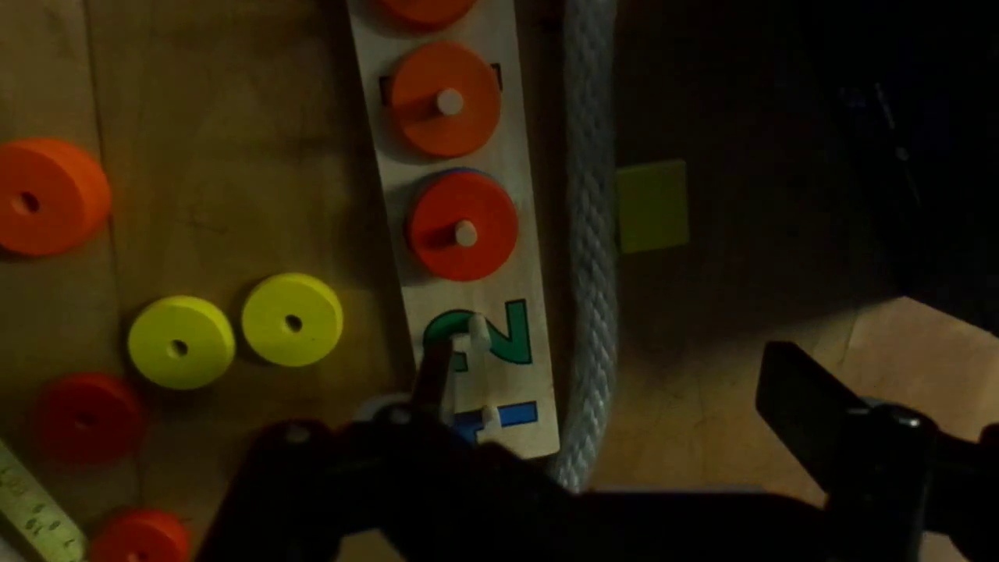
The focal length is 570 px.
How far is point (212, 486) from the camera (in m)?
0.243
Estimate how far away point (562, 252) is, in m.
0.225
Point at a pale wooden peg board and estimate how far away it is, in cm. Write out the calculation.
Location: (484, 32)
Edge pixels: (391, 234), (535, 219)
Size in pixels = √((535 - 391)² + (234 - 219)²) = 145 px
Physical size ≈ 5.2 cm
Distance = focal length · physical size / size in pixels = 570 · 5.2 / 145 = 20.4 cm
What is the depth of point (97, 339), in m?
0.216
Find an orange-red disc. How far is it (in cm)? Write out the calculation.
Location: (463, 200)
Edge pixels: (424, 265), (502, 188)
Size in pixels = √((502 - 424)² + (265 - 188)²) = 110 px
Physical size ≈ 3.6 cm
Distance = focal length · physical size / size in pixels = 570 · 3.6 / 110 = 18.7 cm
